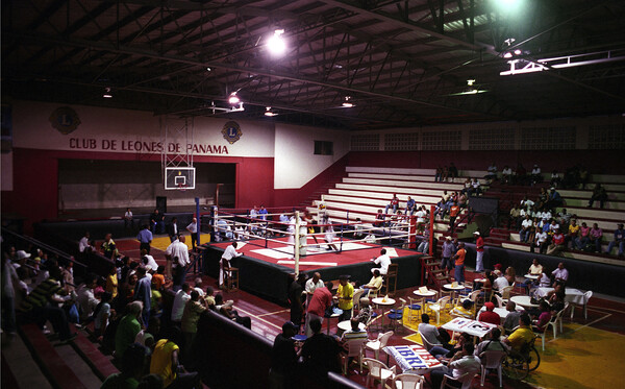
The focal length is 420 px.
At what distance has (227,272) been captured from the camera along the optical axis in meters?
12.2

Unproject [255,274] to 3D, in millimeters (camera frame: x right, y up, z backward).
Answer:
(-1592, -2249, -11781)

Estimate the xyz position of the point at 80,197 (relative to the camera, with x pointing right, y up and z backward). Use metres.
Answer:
(-12.54, -0.17, -22.73)

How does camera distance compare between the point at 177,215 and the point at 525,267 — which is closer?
the point at 525,267

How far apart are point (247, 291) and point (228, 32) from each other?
7.88 meters

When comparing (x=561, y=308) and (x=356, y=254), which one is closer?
(x=561, y=308)

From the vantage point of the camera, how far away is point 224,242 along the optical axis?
1465cm

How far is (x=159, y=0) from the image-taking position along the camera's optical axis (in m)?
9.59

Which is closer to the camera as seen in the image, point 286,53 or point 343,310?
point 343,310

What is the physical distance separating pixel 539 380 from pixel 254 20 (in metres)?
11.0

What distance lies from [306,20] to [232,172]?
18885 millimetres

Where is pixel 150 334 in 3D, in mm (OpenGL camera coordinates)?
(-2396, -2064, -6215)

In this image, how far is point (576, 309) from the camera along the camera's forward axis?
11711 mm

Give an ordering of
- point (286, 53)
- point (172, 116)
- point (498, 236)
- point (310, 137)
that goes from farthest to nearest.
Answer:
point (310, 137), point (172, 116), point (498, 236), point (286, 53)

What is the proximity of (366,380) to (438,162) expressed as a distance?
68.2ft

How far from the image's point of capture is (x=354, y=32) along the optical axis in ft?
43.2

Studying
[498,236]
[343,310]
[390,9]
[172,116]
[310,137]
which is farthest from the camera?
[310,137]

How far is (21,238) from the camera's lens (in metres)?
2.02

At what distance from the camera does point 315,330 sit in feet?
17.9

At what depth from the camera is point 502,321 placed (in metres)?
9.06

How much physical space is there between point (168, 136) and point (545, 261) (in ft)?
59.9

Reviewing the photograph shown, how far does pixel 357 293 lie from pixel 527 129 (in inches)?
690

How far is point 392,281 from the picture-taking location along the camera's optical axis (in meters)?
12.4
